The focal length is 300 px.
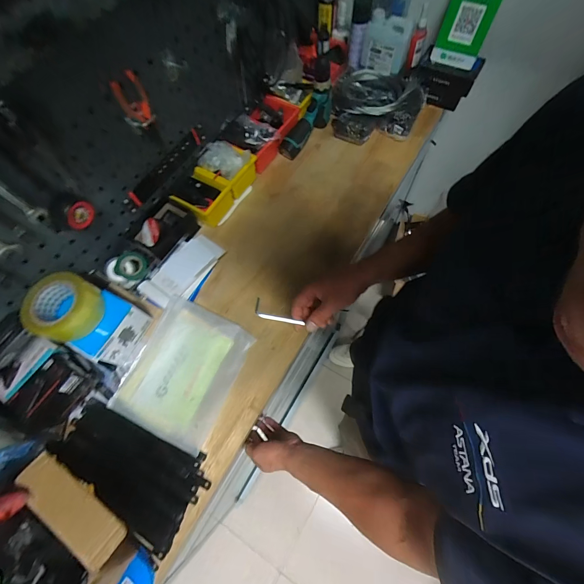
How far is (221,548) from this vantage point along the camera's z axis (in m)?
1.18

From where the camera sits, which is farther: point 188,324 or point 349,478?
point 188,324

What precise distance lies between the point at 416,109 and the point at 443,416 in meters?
0.86

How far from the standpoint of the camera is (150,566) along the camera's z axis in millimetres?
502

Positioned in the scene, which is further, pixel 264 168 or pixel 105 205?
pixel 264 168

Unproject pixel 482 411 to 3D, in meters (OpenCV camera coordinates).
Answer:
(0.146, 0.092, 0.234)

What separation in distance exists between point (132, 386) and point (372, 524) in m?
0.50

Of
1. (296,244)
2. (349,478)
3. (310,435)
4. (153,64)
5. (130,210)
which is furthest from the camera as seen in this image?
(310,435)

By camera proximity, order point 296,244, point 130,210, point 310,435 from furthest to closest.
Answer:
point 310,435 → point 296,244 → point 130,210

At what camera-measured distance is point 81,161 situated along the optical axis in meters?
0.54

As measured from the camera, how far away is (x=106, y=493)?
1.742ft

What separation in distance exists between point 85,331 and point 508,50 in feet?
3.82

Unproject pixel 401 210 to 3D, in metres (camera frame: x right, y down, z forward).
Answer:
(0.482, -0.358, 1.337)

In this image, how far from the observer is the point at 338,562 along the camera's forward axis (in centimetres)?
119.5

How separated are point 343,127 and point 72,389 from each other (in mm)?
854

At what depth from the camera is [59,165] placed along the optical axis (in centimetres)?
49.8

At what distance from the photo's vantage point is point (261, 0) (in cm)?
64.1

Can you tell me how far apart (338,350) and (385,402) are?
39.43 inches

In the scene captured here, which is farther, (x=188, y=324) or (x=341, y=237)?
(x=341, y=237)

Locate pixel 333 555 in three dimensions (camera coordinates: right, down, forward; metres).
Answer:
(0.164, 1.041, 1.205)

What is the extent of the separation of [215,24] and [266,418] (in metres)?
0.82

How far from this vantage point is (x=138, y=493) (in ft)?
1.77

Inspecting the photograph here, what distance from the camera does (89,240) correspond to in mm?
630
